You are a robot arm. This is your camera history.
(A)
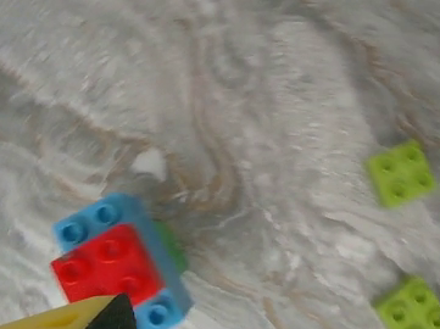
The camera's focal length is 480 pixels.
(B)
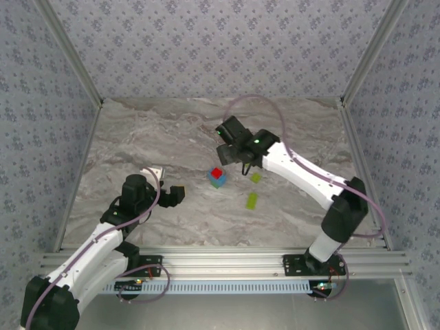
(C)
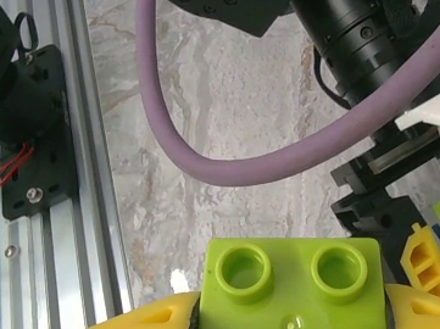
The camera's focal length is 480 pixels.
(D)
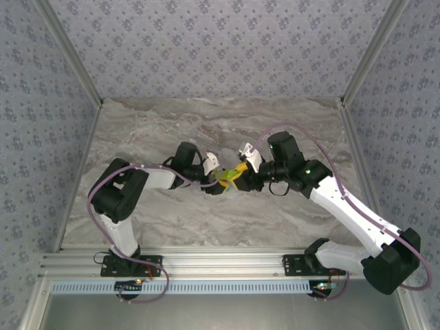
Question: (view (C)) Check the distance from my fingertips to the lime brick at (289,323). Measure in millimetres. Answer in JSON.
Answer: {"estimate_mm": 13}

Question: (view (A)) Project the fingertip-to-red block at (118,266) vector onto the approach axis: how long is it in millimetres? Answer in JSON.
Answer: {"estimate_mm": 77}

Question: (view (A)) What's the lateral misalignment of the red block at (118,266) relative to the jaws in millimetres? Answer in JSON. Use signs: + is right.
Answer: {"right_mm": -66}

